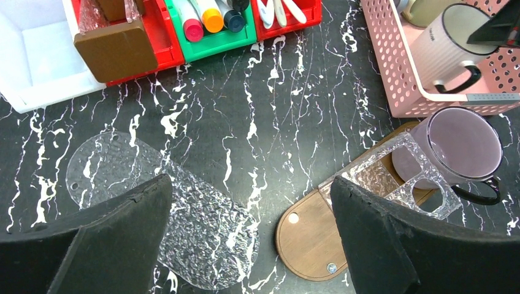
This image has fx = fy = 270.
If you want to line up with the pink basket seen at 492,97, is it a left or a right move? Answer: right
How far is the cream ribbed mug seen at 444,56 in front of your fingers, counting only the direction they point? In centimetres, please. Roughly is fine. Digits only. Answer: 25
Should the hand be moved left or right to match up with the cream ribbed mug seen at 444,56? Answer: right
